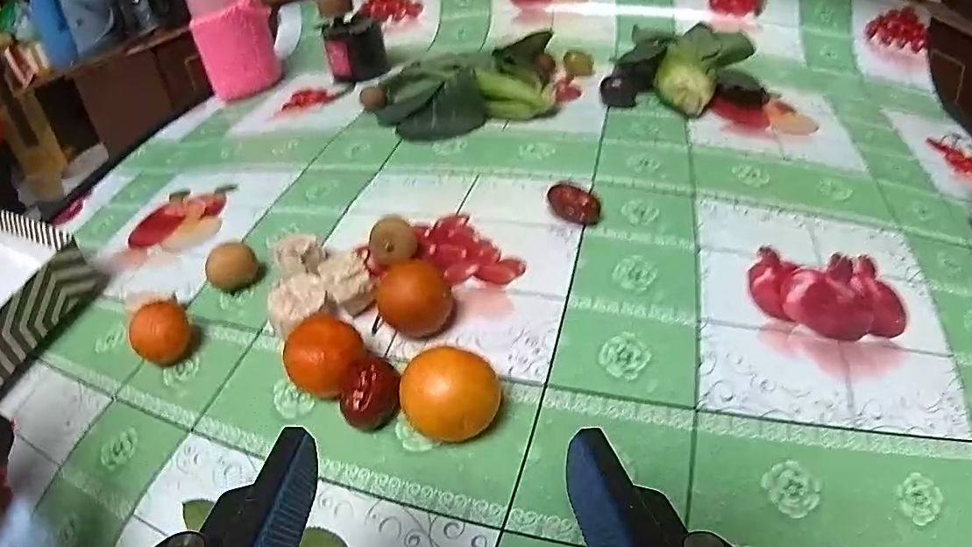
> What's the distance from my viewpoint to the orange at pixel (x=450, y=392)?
roughly 0.175 m
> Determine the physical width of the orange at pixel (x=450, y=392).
roughly 0.035 m
